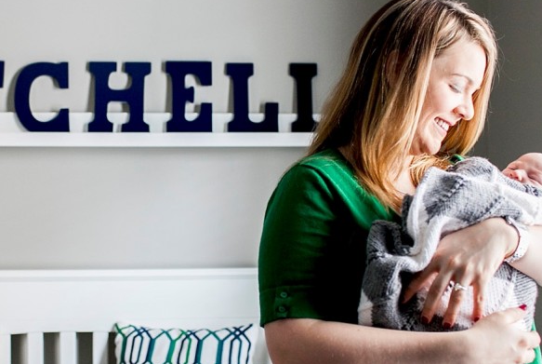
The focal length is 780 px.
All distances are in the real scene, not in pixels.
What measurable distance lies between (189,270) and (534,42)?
3.62 ft

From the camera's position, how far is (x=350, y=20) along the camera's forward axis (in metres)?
2.30

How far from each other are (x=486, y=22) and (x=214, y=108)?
4.16 feet

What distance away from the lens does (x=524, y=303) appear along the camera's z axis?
0.97 metres

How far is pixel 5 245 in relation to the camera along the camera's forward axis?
2184mm

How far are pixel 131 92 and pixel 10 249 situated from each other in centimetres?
57

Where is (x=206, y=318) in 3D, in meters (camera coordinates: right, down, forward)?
(-0.18, 0.39, 2.20)

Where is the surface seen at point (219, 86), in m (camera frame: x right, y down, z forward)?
(-0.15, -0.28, 2.25)

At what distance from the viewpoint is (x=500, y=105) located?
2.28m

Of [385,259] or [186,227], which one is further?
[186,227]

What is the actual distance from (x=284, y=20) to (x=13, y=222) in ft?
3.21

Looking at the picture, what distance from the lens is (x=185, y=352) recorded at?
6.77 ft

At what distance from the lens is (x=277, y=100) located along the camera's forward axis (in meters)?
2.28

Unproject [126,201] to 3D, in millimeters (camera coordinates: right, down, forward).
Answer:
(-418, 57, 2228)

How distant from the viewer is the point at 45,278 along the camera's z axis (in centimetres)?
213

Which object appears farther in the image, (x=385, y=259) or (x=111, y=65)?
(x=111, y=65)

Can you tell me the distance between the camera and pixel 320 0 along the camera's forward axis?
228 cm

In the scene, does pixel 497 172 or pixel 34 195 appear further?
pixel 34 195

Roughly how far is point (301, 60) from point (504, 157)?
2.08ft

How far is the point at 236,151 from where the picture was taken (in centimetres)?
228

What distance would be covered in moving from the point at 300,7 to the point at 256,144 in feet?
1.41
